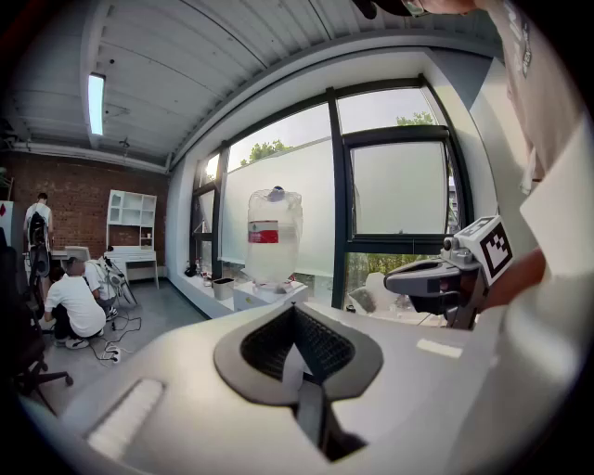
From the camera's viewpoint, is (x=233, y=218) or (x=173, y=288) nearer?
(x=233, y=218)

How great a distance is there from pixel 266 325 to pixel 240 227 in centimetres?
175.4

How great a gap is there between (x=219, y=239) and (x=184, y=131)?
2.08 metres

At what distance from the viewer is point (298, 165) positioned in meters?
1.30

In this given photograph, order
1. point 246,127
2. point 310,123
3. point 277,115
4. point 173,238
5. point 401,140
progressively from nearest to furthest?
point 401,140 → point 310,123 → point 277,115 → point 246,127 → point 173,238

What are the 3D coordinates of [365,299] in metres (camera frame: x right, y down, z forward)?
(0.108, 0.099, 0.190)

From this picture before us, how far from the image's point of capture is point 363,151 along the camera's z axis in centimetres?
98.1

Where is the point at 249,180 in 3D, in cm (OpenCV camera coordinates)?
(-57.0, -68.3, 163.4)

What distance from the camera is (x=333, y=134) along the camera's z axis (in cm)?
101.3

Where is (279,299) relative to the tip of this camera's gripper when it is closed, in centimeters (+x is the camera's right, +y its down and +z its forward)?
(-7.2, 22.2, 45.4)

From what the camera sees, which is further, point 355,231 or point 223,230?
point 223,230

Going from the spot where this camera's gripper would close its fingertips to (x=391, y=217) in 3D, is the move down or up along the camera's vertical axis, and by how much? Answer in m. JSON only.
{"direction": "up", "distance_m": 0.181}

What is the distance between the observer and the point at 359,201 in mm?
1006

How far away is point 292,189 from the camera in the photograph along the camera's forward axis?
4.348ft

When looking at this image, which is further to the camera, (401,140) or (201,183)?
(201,183)

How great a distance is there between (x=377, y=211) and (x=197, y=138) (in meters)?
2.82

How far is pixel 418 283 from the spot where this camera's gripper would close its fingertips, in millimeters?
159

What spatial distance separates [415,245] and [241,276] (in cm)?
191.7

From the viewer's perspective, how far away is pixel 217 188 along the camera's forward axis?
187.0 cm

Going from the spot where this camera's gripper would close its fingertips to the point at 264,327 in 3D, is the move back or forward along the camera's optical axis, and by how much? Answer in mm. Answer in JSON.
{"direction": "back", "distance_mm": 44}

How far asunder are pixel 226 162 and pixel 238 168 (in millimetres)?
358

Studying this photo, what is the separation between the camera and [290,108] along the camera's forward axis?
134.9 cm

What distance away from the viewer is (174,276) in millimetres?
2178

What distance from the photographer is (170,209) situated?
2.33 metres

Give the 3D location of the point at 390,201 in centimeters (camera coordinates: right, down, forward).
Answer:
(70.5, -24.6, 90.2)

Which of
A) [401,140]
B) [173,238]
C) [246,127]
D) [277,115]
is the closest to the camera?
[401,140]

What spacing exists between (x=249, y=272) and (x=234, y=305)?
0.24 m
